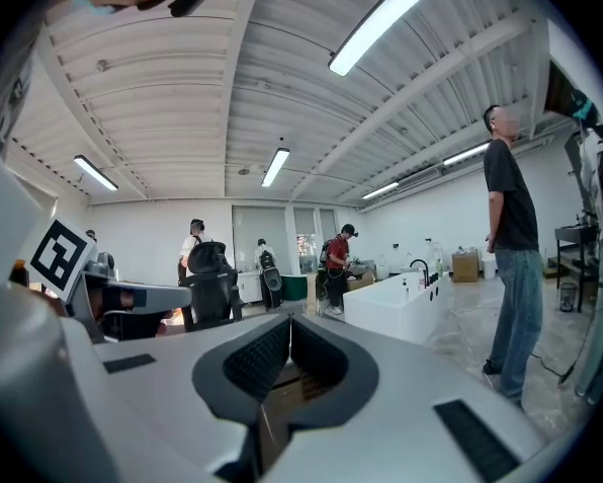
Query: Find the depth of the surface at <283, 208>. (Unit: metres)
Result: 4.45 m from the camera.
Query: Say the depth of the surface at <336, 145>. (Unit: metres)
Result: 2.44 m from the camera.
Query: What's the camera-distance offset of the surface at <320, 191> beyond the surface at <232, 191> in metres?
Result: Depth difference is 0.88 m.
Query: Can you tell how far the surface at <386, 261> is from the camera in metres?
Result: Around 5.06 m.
Query: Estimate, in the real 3D scene, the distance from the surface at <320, 191> to the surface at <386, 261>. (Unit: metres)
Result: The distance is about 3.37 m.
Query: What's the as-the-crow-flies distance from the surface at <283, 208> to the surface at <232, 191> in metres?
Result: Around 1.54 m, point to point.
Query: Check if the surface at <396, 298> is closer to camera than the surface at <250, 199>. (yes/no)
Result: yes
Query: Compute the norm of the vector from the surface at <250, 199> to the surface at <336, 145>. (Unit: metres)
Result: Best guess: 2.56 m.
